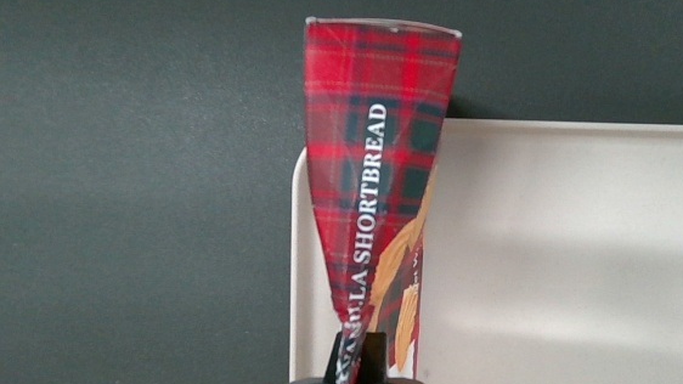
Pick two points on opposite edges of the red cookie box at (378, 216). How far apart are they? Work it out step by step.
Physical size ≈ 8.6 cm
Edge pixels: (376, 329), (383, 20)
Size in the image = √((383 − 376)² + (329 − 20)²) = 309 px
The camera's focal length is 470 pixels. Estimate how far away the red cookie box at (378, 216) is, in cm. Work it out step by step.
Depth = focal length × physical size / size in the image = 470 × 8.6 / 309 = 13.1 cm
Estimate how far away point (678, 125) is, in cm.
22.6
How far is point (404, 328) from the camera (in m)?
0.165
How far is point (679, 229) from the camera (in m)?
0.232
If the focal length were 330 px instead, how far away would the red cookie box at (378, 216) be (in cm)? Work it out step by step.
Depth = focal length × physical size / size in the image = 330 × 8.6 / 309 = 9.2 cm
